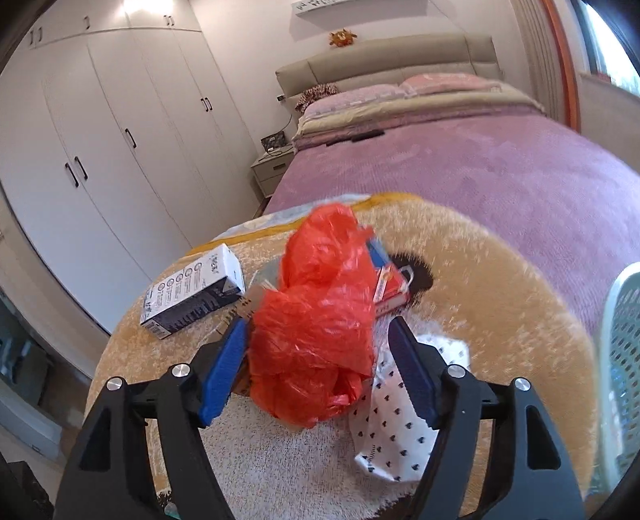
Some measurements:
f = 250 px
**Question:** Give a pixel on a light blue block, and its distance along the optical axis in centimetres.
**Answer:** There isn't a light blue block in this view.

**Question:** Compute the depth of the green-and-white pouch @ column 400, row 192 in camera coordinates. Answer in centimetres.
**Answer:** I can't spot any green-and-white pouch.

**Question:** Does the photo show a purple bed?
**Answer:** yep

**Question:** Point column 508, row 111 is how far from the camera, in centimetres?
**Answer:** 98.5 centimeters from the camera.

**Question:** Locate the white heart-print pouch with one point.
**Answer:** column 397, row 433

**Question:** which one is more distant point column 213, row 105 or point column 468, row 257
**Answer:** It would be point column 213, row 105.

